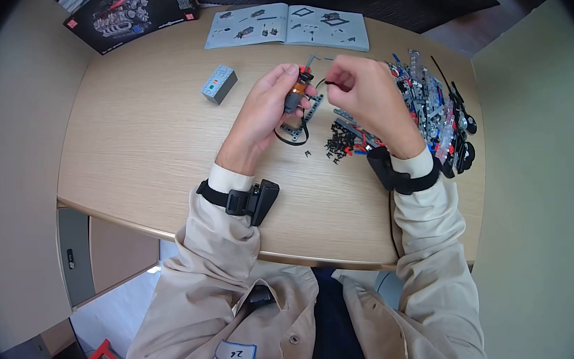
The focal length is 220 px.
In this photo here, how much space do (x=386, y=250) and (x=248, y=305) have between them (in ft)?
0.88

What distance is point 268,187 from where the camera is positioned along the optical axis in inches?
12.24

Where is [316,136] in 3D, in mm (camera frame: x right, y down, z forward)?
(52, -75, 369)

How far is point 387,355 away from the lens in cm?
16.4

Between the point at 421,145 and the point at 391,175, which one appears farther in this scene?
the point at 391,175

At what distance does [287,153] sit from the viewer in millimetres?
371

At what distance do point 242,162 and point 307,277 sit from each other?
26.1cm

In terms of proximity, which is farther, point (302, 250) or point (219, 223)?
point (302, 250)

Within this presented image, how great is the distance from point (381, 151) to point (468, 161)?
0.948ft

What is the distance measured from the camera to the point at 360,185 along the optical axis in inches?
14.39

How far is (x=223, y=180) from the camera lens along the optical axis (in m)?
0.27

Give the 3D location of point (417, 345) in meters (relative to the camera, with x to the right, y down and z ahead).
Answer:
(0.147, 0.184, 0.154)

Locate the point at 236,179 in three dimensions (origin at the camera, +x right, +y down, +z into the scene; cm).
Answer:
(-6.6, 0.0, 27.4)

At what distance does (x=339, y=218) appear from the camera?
36.4 cm

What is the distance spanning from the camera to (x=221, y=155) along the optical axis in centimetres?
26.3

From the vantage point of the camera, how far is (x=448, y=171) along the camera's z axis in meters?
0.36

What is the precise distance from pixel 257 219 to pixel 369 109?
0.737 feet

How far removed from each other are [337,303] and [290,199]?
20.0 centimetres

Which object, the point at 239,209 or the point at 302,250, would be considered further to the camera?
the point at 302,250

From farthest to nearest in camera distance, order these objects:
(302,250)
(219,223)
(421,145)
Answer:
(302,250) > (219,223) > (421,145)

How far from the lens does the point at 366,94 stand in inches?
8.43

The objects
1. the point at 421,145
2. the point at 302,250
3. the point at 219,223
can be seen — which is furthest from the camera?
the point at 302,250

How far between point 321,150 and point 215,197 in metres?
0.19
